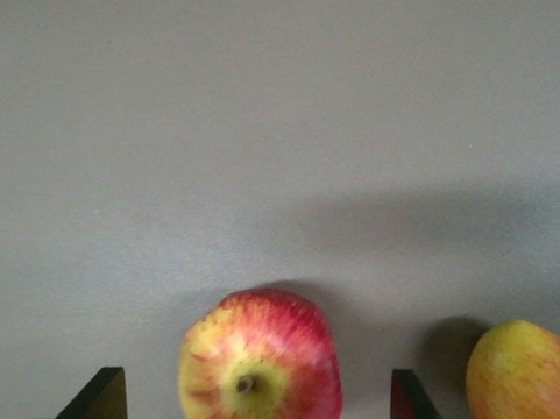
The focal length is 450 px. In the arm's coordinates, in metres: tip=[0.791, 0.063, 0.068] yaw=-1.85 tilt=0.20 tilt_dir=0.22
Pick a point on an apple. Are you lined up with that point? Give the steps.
Apple: pixel (261, 390)
Where the gripper would land: (262, 386)
Offset right in the image ≈ -0.001 m
Offset up in the image ≈ -0.001 m
Image right, in the arm's axes = (cos(yaw), sin(yaw)) = (cos(-1.85), sin(-1.85)) = (-0.276, -0.961)
Image up, in the arm's axes = (-sin(yaw), cos(yaw)) = (0.961, -0.276)
Move = offset right × image right + offset up × image up = -0.001 × (-0.276, -0.961) + (-0.001) × (0.961, -0.276) = (-0.001, 0.001) m
Target = tip + move = (0.791, 0.063) + (-0.001, 0.001) = (0.790, 0.064) m
Length of the move = √((-0.001)² + 0.001²) = 0.001 m
Lined up (within 0.02 m)? 0.001 < 0.02, so yes
